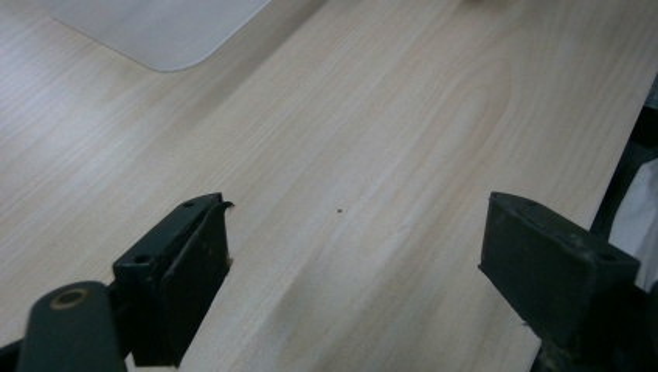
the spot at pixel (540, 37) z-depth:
0.178 meters
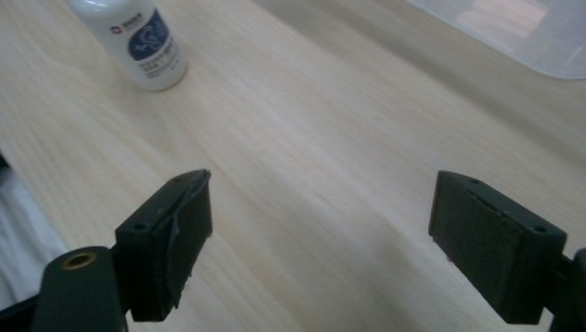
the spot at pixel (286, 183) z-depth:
0.138 meters
